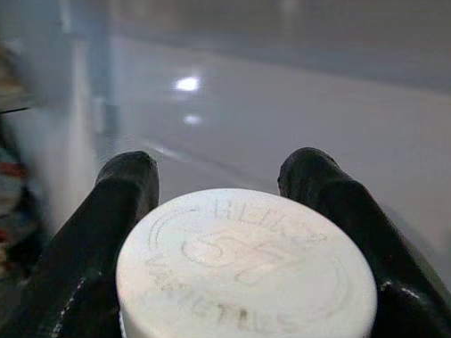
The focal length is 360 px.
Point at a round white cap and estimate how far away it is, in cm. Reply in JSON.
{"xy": [232, 275], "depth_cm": 5.6}
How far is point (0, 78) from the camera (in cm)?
45.4
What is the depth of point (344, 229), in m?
0.07
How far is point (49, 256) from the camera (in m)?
0.06
